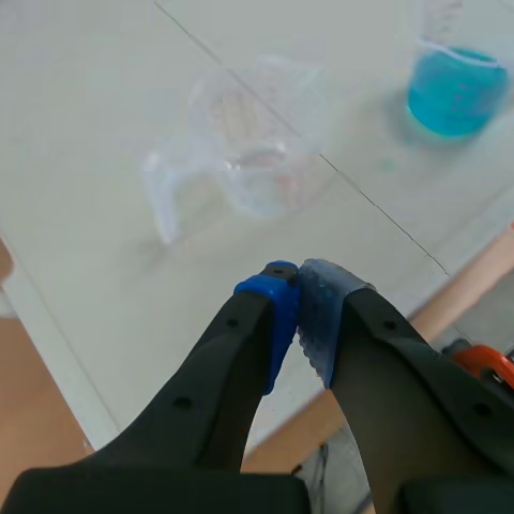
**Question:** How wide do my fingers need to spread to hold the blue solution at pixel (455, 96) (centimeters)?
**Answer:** I'd say 7.0 centimeters.

